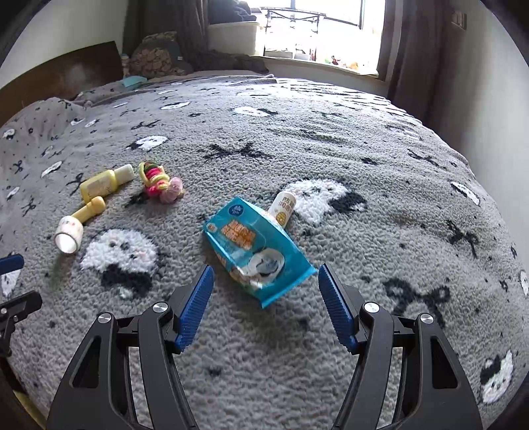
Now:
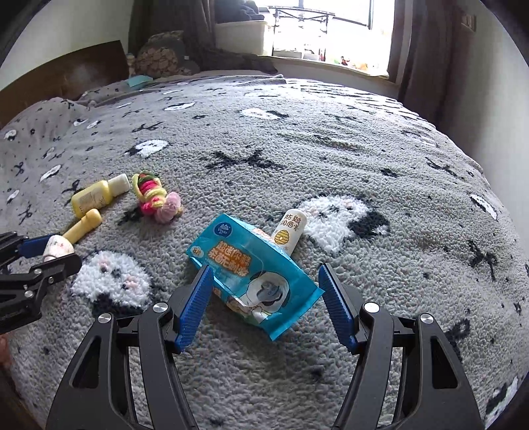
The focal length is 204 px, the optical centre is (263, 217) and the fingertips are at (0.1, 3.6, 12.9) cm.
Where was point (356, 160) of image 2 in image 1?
[338, 151]
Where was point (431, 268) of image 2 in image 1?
[408, 240]
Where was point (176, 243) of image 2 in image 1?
[179, 218]
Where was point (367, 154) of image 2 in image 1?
[350, 146]
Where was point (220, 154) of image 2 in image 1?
[215, 147]
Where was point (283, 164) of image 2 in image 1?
[272, 154]
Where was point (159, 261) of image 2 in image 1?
[164, 233]
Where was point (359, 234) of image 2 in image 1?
[338, 209]
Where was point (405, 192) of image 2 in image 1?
[383, 177]
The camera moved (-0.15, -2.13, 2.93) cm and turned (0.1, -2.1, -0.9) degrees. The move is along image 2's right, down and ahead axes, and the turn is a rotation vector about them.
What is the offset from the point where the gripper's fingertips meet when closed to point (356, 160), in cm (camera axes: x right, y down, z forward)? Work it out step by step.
In image 1: (338, 151)
Lens distortion: too large to triangulate
Estimated depth ≈ 26.0 cm
Right of the camera ≈ 13.1 cm
Down from the camera ≈ -8.0 cm
From the fingertips = (right, down, depth) - fingertips = (13.1, -8.0, 26.0) - (0.1, 3.6, 12.9) = (13.0, -11.6, 13.1) cm
If I closed now, would that point be between the fingertips? no
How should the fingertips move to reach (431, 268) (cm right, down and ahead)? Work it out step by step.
In image 1: (408, 240)
Lens distortion: too large to triangulate
Estimated depth ≈ 13.8 cm
Right of the camera ≈ 15.7 cm
Down from the camera ≈ 4.8 cm
From the fingertips = (right, down, depth) - fingertips = (15.7, 4.8, 13.8) - (0.1, 3.6, 12.9) = (15.6, 1.2, 0.9) cm
If I closed now, would that point be between the fingertips? no
